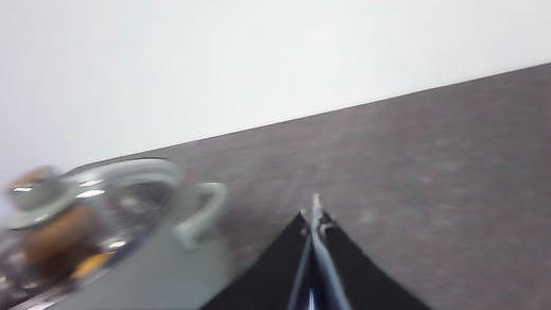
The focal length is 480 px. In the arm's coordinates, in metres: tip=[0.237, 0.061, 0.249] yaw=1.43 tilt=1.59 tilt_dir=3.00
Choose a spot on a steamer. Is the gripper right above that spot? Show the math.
Steamer: at (82, 248)
Going straight down, the gripper lands: below the picture
Gap right in the picture ≈ -0.280 m
Gap up in the picture ≈ 0.295 m
Picture right, in the arm's axes = (cos(yaw), sin(yaw)) = (cos(1.43), sin(1.43)) = (0.140, 0.990)
Picture up, in the arm's axes = (-sin(yaw), cos(yaw)) = (-0.990, 0.140)
Move = gap right × picture right + gap up × picture up = -0.280 × (0.140, 0.990) + 0.295 × (-0.990, 0.140) = (-0.331, -0.236) m
Target = tip + move = (0.237, 0.061) + (-0.331, -0.236) = (-0.094, -0.175) m
Length of the move = √((-0.331)² + (-0.236)²) = 0.407 m
Lined up (within 0.02 m)? 0.407 ≥ 0.02, so no
